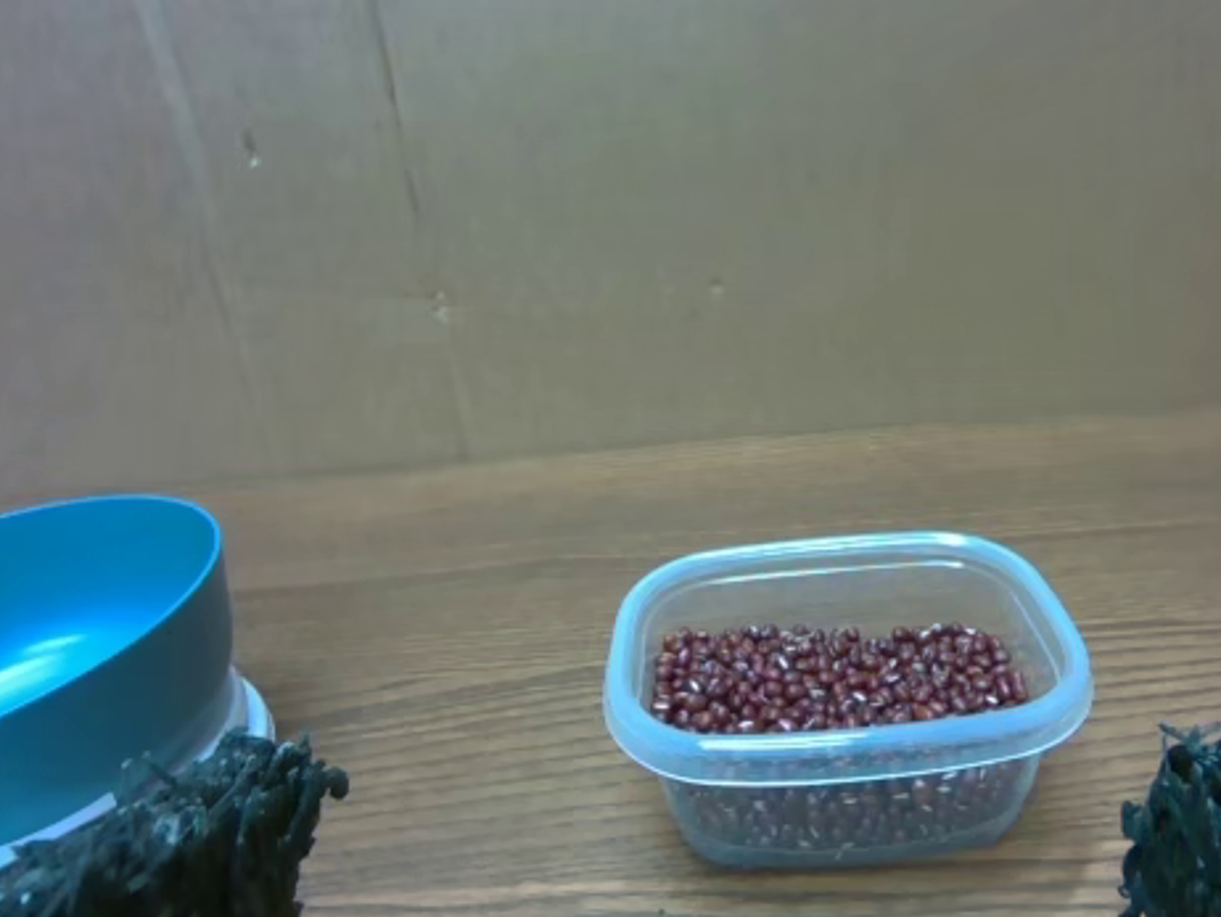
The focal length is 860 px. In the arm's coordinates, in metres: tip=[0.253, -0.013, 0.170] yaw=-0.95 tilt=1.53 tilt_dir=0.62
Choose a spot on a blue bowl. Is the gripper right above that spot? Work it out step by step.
Blue bowl: pixel (64, 611)
Going straight down, the gripper lands: below the image
Gap right in the image: about -0.304 m
Gap up in the image: about 0.231 m
Image right, in the arm's axes = (cos(yaw), sin(yaw)) = (cos(-0.95), sin(-0.95)) = (0.582, -0.813)
Image up, in the arm's axes = (-sin(yaw), cos(yaw)) = (0.813, 0.582)
Move = gap right * image right + gap up * image up = -0.304 * (0.582, -0.813) + 0.231 * (0.813, 0.582) = (0.011, 0.382) m
Target = tip + move = (0.253, -0.013) + (0.011, 0.382) = (0.264, 0.369) m
Length of the move = sqrt(0.011^2 + 0.382^2) = 0.382 m
Lined up (within 0.02 m)? 0.382 >= 0.02, so no
